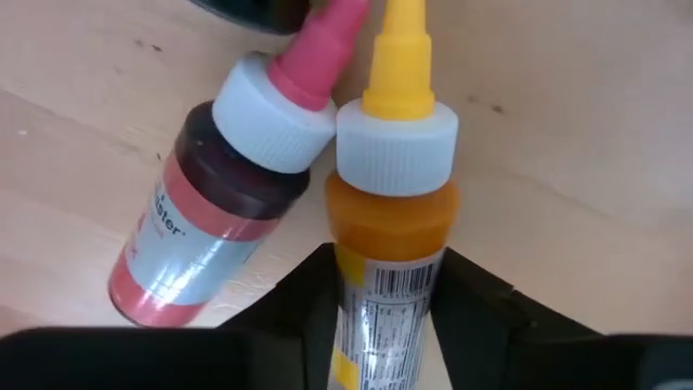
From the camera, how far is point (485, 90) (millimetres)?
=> 91 mm.
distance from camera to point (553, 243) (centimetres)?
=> 11.2 cm.
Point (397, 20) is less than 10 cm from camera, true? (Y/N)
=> Y.
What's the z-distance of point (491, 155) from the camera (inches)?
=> 3.9 in.
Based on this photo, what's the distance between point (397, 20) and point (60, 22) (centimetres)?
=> 9.9 cm.
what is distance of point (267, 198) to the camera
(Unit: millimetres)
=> 86 mm.
